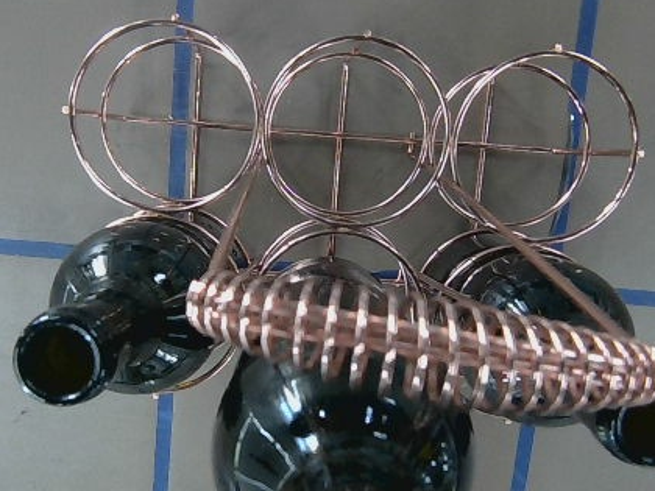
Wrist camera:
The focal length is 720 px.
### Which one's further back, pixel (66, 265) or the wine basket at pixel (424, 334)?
pixel (66, 265)

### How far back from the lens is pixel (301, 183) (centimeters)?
44.5 cm

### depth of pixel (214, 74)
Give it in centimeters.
43.4 cm

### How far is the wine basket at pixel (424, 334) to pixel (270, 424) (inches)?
2.5 in

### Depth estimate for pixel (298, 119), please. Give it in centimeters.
43.9 cm

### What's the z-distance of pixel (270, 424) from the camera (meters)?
0.178 m

